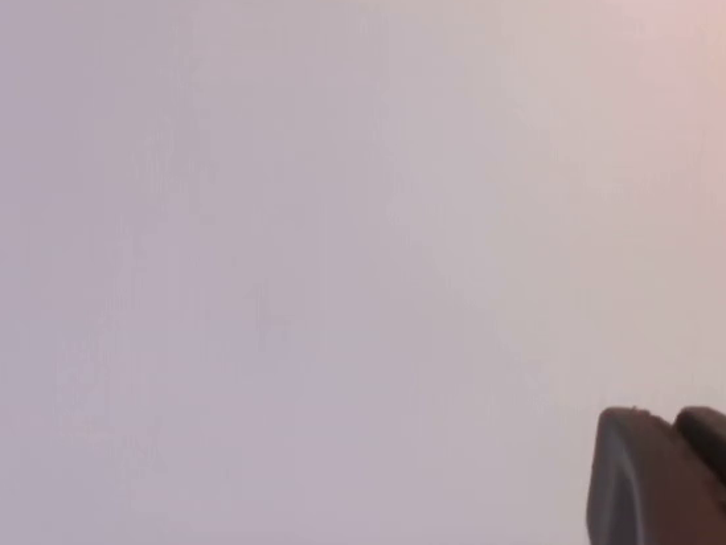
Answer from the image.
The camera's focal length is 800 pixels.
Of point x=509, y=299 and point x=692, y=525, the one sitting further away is point x=509, y=299.
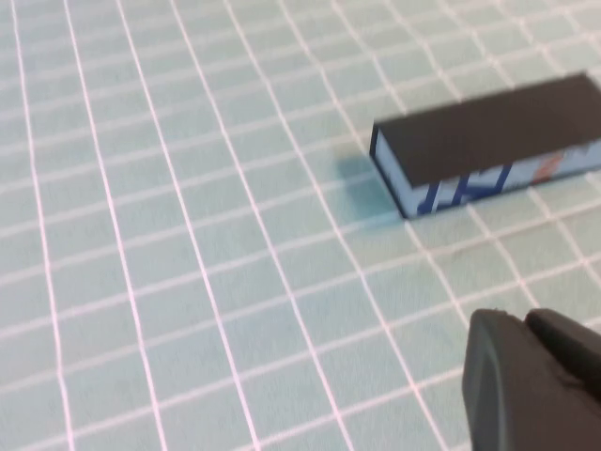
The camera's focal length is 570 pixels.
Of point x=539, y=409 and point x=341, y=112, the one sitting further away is point x=341, y=112.
